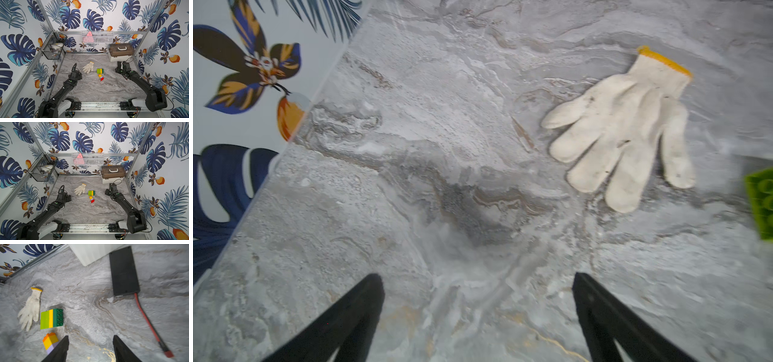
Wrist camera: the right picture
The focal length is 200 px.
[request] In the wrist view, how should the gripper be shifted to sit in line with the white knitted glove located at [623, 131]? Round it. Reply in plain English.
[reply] Approximately 0.17 m right and 0.02 m up.
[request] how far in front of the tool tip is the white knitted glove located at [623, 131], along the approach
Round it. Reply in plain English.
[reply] Around 0.17 m to go.
